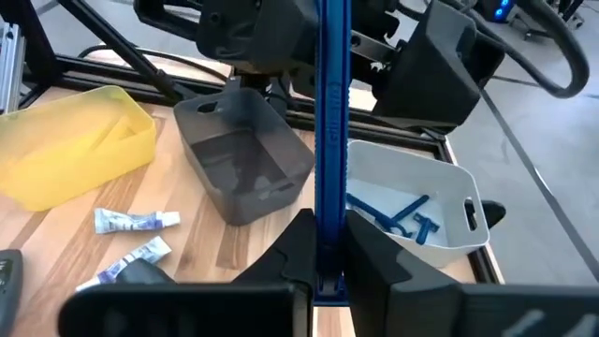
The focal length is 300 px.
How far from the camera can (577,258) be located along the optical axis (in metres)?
1.629

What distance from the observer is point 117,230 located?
0.384 m

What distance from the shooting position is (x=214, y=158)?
491 millimetres

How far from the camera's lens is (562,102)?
280.4 cm

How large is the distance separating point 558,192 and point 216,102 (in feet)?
7.740

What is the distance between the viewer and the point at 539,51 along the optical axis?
3516 millimetres

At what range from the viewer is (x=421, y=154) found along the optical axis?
1.918 feet

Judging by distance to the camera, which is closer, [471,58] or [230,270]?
[471,58]

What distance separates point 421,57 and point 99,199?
438 mm

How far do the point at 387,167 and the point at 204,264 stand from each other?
11.99 inches

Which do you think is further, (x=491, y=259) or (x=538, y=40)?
(x=538, y=40)

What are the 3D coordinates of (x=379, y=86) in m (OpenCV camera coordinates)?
(0.043, -0.045, 0.165)

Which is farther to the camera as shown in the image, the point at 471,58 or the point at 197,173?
the point at 197,173

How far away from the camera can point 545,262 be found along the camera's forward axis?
5.161 feet

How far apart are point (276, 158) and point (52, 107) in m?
0.325

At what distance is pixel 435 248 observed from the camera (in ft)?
1.275

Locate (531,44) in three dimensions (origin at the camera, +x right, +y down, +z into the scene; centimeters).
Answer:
(277.5, -150.7, 361.2)

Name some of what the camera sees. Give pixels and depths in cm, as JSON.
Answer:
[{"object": "blue razor", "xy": [333, 122], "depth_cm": 8.6}]
